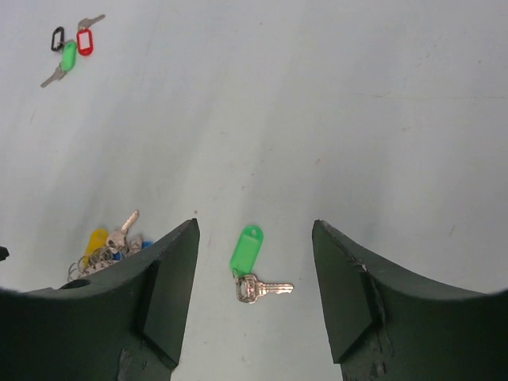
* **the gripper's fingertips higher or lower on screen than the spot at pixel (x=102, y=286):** higher
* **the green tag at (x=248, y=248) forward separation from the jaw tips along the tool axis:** 0.06 m
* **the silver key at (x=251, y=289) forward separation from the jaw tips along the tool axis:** 0.03 m
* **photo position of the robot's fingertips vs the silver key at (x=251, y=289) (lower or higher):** higher
